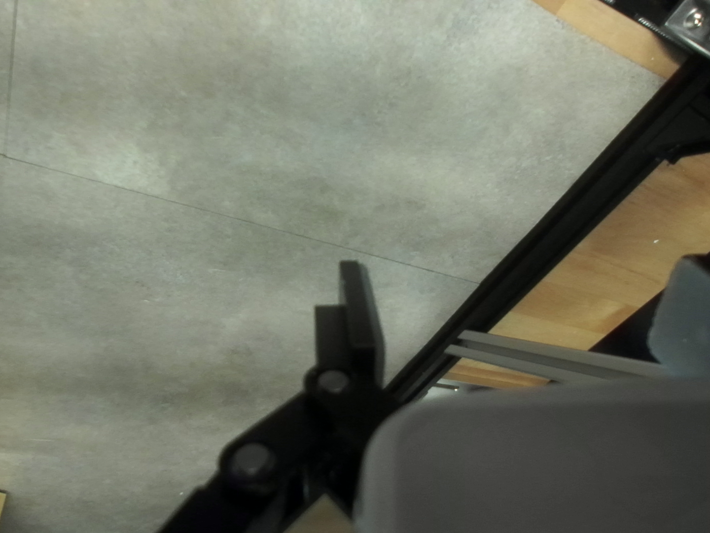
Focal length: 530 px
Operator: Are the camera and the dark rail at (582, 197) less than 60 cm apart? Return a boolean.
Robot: True
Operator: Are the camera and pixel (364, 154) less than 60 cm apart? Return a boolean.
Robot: True
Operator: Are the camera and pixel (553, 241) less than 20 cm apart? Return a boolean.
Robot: False
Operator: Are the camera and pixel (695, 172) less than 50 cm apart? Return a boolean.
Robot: True
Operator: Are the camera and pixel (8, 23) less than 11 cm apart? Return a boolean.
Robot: False
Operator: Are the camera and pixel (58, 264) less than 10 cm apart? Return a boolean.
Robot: False
